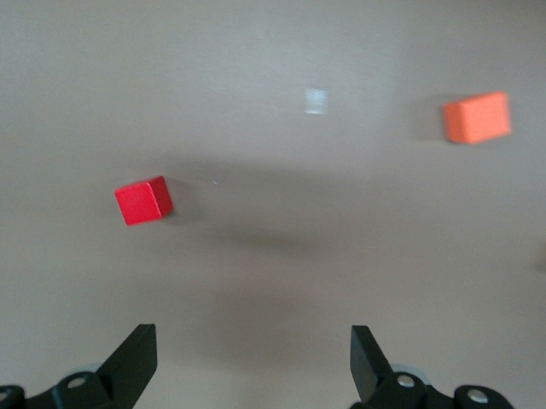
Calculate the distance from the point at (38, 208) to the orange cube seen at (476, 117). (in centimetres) Approximately 58.8 cm
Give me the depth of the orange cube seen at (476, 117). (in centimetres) Approximately 38.3 cm
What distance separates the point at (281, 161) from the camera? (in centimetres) Approximately 44.7 cm
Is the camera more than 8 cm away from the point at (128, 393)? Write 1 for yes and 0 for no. 1
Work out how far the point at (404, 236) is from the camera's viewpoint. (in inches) Approximately 18.7 in
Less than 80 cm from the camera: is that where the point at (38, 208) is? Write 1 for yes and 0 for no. 1
